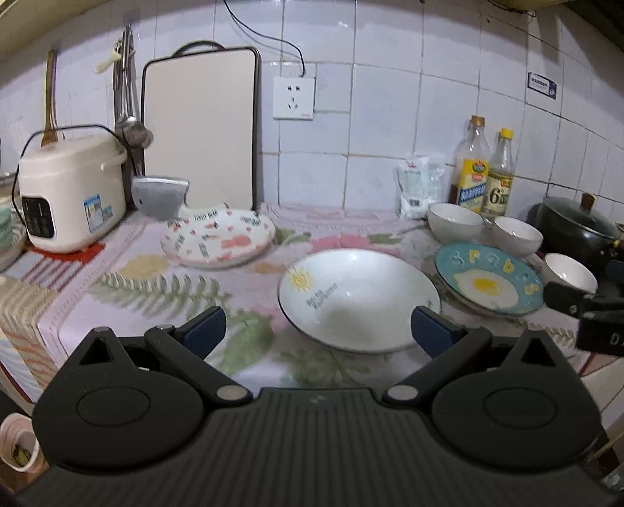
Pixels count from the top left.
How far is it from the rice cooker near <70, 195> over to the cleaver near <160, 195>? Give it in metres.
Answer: 0.219 m
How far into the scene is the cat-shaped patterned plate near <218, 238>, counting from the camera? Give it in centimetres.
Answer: 51.0 cm
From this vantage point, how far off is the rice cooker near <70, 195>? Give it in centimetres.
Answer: 38.0 cm
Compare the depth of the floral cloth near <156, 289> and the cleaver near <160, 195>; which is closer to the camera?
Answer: the floral cloth
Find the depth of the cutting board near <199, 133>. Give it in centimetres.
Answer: 54.5 cm
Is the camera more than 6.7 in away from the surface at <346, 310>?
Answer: yes
